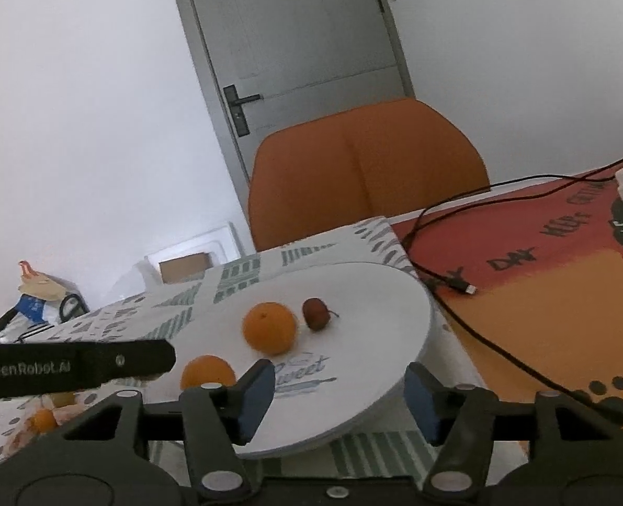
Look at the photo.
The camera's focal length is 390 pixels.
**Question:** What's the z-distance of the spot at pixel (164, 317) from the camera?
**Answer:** 0.442 meters.

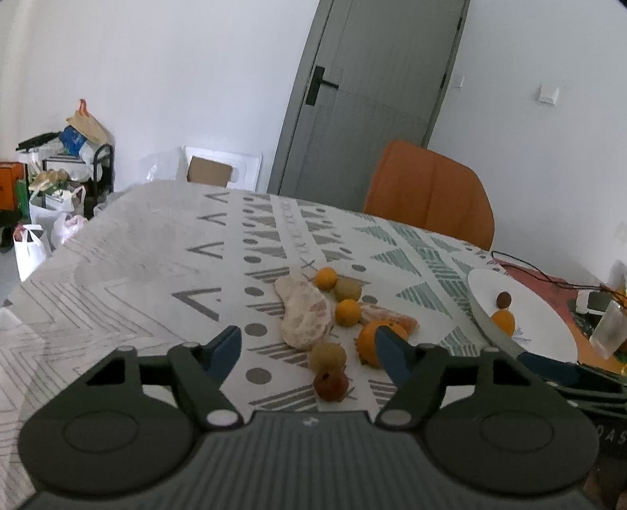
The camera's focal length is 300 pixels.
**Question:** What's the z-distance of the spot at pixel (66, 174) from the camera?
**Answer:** 1.257 meters.

